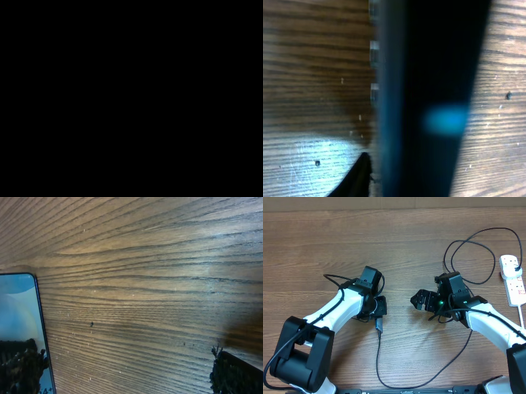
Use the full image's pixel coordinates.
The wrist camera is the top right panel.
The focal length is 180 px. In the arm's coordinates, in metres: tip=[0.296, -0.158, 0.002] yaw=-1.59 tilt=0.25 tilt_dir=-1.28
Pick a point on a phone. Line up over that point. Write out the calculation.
Phone: pixel (426, 82)
Where the gripper would land: (375, 146)
Offset right in the picture ≈ 0.029 m
Offset up in the picture ≈ 0.039 m
Picture right, in the arm's axes = (cos(yaw), sin(yaw)) = (cos(-1.59), sin(-1.59)) = (-0.019, -1.000)
Picture up, in the arm's axes = (-sin(yaw), cos(yaw)) = (1.000, -0.019)
Move = offset right · picture right + offset up · picture up = 0.029 · (-0.019, -1.000) + 0.039 · (1.000, -0.019) = (0.038, -0.030) m
Goal = tip + move = (0.296, -0.158) + (0.038, -0.030) = (0.334, -0.188) m
Length of the move = √(0.038² + (-0.030)²) = 0.048 m
Lined up to begin with (within 0.02 m)? 0.048 ≥ 0.02, so no
